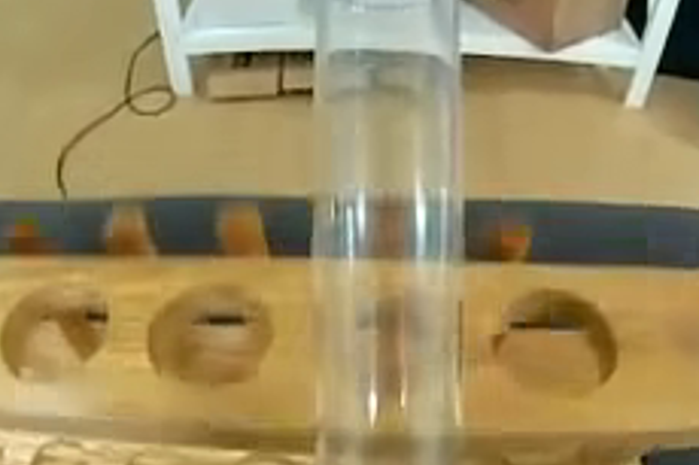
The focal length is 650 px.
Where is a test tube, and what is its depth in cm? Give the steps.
Location: (387, 22)
Opposite edges: (320, 460), (457, 460)
Size in the image = 457 - 320 = 137 px
True size ~ 2.0 cm
Depth = focal length * true size / size in the image = 650 * 2.0 / 137 = 9.5 cm
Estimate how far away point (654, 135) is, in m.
1.47
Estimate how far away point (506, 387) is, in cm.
10.3
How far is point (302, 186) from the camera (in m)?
1.30
